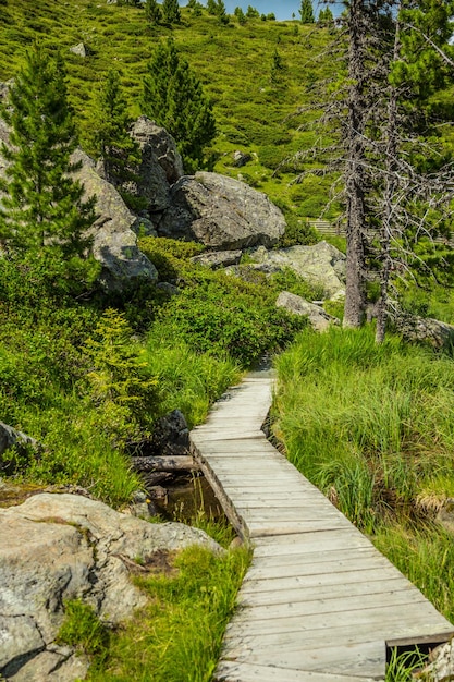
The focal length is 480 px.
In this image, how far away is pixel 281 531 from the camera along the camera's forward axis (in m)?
4.60

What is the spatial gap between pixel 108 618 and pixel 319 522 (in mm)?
2399

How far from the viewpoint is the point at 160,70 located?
28656mm

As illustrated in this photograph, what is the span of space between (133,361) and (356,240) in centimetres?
763

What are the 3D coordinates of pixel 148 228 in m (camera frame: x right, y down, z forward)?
(-3.08, -4.42, 18.69)

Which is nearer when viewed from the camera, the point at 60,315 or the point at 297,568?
the point at 297,568

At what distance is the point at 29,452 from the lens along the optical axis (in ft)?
16.9

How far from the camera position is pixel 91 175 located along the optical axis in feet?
45.4

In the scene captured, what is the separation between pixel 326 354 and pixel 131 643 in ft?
22.8

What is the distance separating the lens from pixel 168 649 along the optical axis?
2.88 m

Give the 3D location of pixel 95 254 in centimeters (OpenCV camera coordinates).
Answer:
(-335, -220, 1210)

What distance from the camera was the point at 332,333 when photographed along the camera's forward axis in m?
10.1

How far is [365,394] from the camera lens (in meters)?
7.18

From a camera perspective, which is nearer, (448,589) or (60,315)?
(448,589)

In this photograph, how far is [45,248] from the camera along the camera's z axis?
32.3 feet

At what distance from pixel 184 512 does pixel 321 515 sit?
1.95m

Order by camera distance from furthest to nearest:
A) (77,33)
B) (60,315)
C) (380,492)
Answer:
(77,33) > (60,315) > (380,492)

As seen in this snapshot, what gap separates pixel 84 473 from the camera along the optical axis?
5.31 meters

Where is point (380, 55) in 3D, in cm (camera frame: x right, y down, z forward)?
(415, -772, 1287)

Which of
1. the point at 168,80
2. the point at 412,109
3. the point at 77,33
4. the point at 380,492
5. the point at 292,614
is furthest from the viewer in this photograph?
the point at 77,33

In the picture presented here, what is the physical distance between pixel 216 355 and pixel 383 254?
423 centimetres

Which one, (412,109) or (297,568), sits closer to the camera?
(297,568)

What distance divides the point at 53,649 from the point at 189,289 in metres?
11.7
